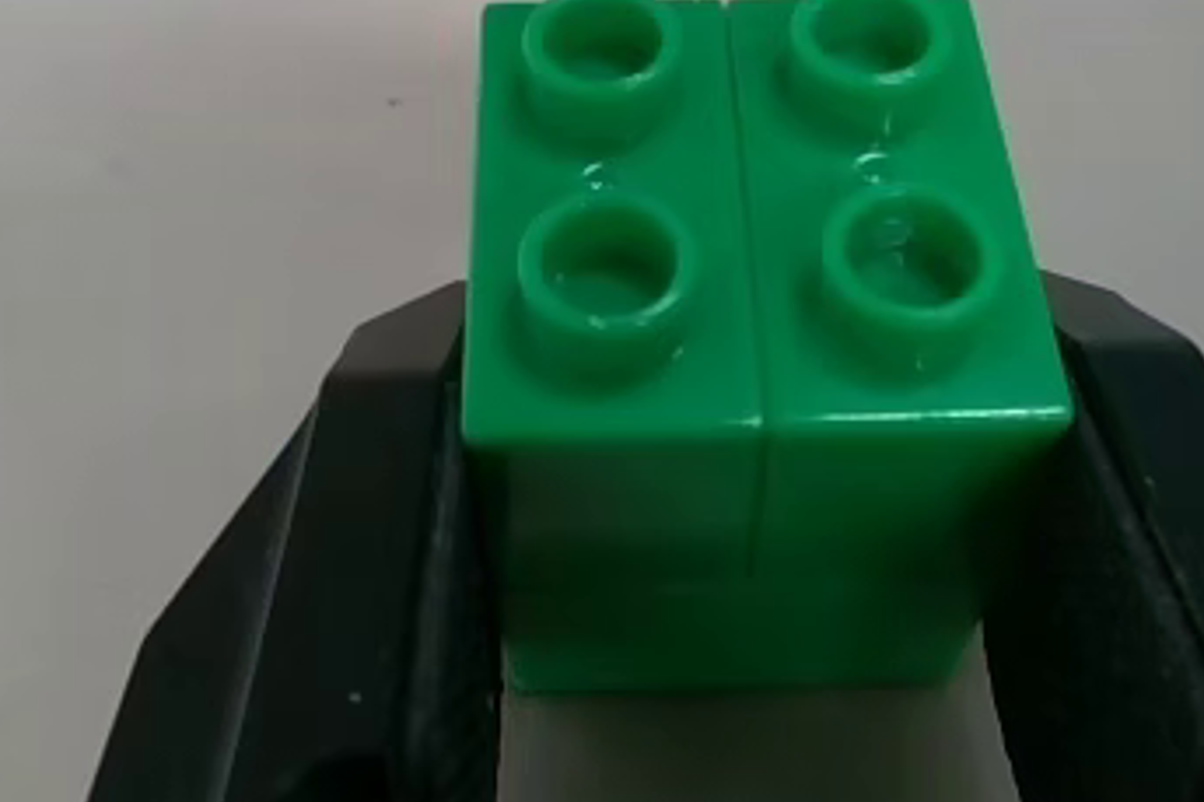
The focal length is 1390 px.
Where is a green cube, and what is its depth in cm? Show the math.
Position in the image: (610, 415)
Endpoints: (467, 316), (754, 316)
Apparent span = 754 - 467 = 287 px
True span ≈ 1.6 cm
Distance from the camera = focal length · true span / apparent span = 1390 · 1.6 / 287 = 7.7 cm
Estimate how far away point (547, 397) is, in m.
0.073
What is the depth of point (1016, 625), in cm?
8.5
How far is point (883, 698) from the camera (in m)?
0.087
